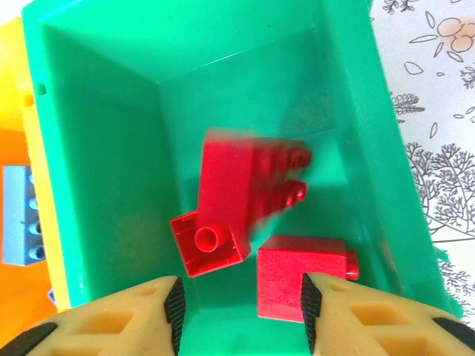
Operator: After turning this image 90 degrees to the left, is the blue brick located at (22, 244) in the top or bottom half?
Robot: bottom
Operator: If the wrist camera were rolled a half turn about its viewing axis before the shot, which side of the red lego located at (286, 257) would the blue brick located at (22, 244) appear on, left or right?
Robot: right
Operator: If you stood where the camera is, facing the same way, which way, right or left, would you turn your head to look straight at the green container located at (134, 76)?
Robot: left
